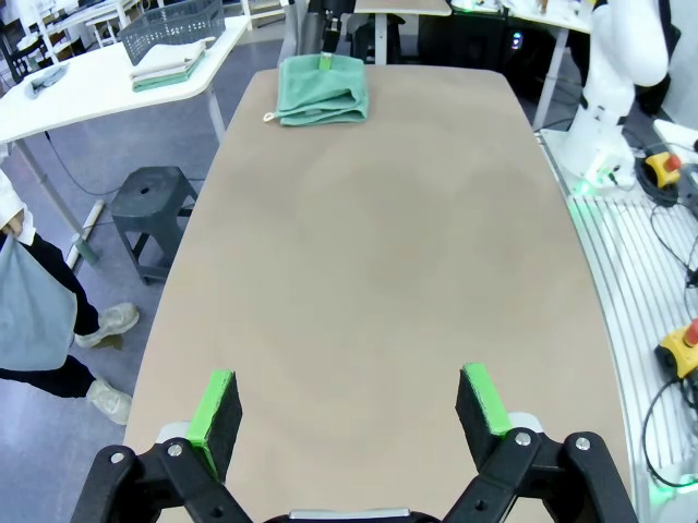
**Question:** Hey, which is nearer the camera, the surface at [661, 118] or the surface at [582, 400]?
**Answer:** The surface at [582, 400]

**Question:** Looking at this photo, is the surface at [76, 47] farther from the camera than the surface at [384, 377]? Reply YES or NO.
**Answer:** YES

**Question:** how far the surface at [582, 400] from the surface at [384, 377]
Report lengths in millimetres.
**Answer:** 242 millimetres

**Question:** distance camera the surface at [45, 415]
Report lengths in millimetres.
**Answer:** 1256 millimetres

**Question:** how far away is the surface at [358, 458] from the camera in this shot
Report lengths in millimetres.
**Answer:** 378 millimetres

**Question:** Checking: how far is the surface at [321, 287] from my camera right now? Report lengths in millimetres.
**Answer:** 503 millimetres

**Question:** Determine the distance from the surface at [45, 415] to the surface at [661, 118]. Report lengths in millimetres.
**Answer:** 4334 millimetres

